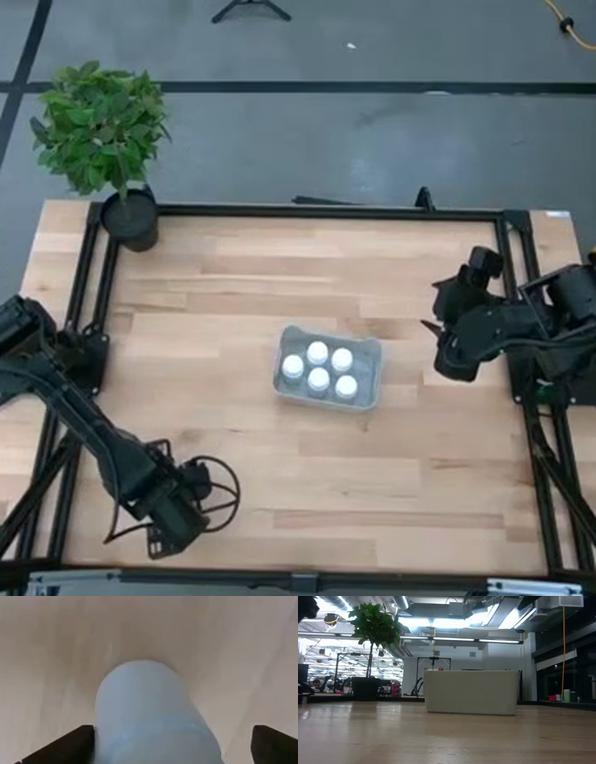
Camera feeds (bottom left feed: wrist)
Between pixel (277, 680) and the bottle @ (156, 747), what's closest to the camera?
the bottle @ (156, 747)
Is pixel (103, 750) in excess of 3.5 cm from the lens? Write 1 for yes and 0 for no.
1
I'd like the distance from the camera to pixel (101, 715). No need to be exact.
11 cm
please estimate depth for pixel (97, 692)
No need to be exact.
13 cm
the depth at pixel (151, 640)? No need to be exact.
13 cm
Distance of pixel (228, 629) from the lens? No need to be exact.
13 cm
From this vantage point, how far off is pixel (274, 743)? No need to be exact.
9 cm
